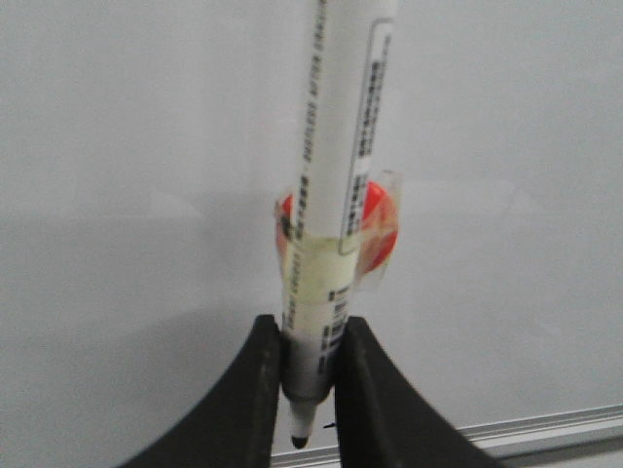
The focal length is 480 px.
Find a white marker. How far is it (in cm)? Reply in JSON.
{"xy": [351, 33], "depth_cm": 7.7}
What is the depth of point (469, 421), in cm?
21.8
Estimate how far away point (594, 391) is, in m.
0.231
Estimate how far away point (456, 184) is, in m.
0.156
